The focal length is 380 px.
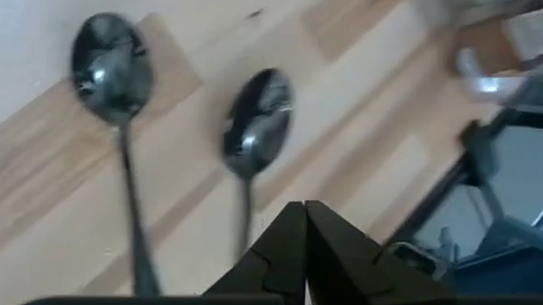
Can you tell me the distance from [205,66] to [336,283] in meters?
0.17

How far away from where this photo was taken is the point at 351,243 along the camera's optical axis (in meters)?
0.08

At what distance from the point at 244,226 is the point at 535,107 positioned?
229 millimetres

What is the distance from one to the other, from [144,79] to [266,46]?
8.0cm

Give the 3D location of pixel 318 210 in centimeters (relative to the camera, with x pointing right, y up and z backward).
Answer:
(1.2, -1.5, -9.8)

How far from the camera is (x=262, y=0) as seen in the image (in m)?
0.23

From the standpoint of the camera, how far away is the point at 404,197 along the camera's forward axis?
12.01 inches

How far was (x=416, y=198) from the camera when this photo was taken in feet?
1.02

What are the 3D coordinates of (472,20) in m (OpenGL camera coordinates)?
(0.147, 0.096, -0.275)

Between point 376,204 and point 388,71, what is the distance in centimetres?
10.1

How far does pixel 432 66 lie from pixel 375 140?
0.08 metres

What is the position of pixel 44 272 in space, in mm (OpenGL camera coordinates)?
(-119, -63, -198)

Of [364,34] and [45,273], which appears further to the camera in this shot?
[364,34]

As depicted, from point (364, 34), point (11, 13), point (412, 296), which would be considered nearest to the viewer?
point (412, 296)

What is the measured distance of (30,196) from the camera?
0.626 feet

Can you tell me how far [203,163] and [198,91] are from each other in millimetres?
42

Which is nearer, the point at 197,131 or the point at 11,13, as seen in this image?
the point at 11,13

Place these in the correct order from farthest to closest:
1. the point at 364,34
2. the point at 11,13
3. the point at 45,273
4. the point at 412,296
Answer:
the point at 364,34
the point at 45,273
the point at 11,13
the point at 412,296

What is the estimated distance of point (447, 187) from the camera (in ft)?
1.07

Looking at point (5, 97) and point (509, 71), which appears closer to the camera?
point (5, 97)

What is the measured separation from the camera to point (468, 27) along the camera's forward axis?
28.0 centimetres

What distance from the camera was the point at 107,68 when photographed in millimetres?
180

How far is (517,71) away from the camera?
0.27 metres
